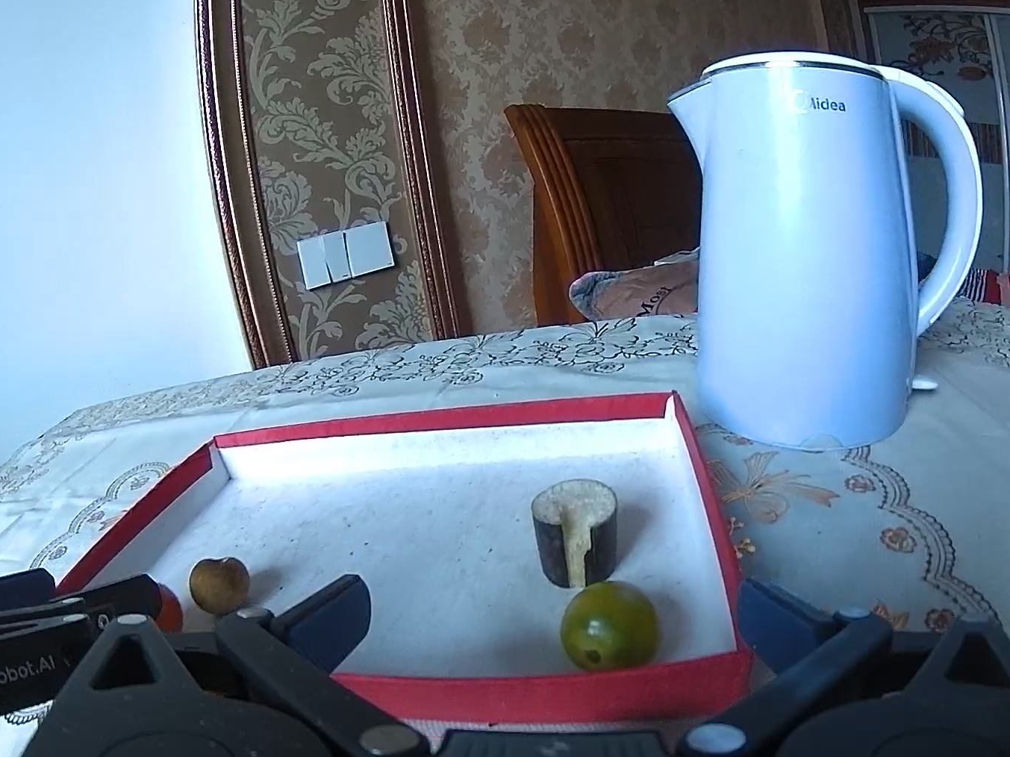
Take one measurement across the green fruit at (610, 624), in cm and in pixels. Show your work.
Actual span ≈ 3.2 cm
Edges: (560, 631), (657, 619)
Apparent span = √((657 - 560)² + (631 - 619)²) = 98 px
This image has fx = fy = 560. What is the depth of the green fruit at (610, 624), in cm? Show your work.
Distance = focal length · actual span / apparent span = 560 · 3.2 / 98 = 18.3 cm
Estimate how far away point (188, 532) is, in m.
0.296
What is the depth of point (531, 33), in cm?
105.0
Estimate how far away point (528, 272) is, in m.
1.234
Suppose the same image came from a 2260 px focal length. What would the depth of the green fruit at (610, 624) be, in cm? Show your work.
Distance = focal length · actual span / apparent span = 2260 · 3.2 / 98 = 73.8 cm
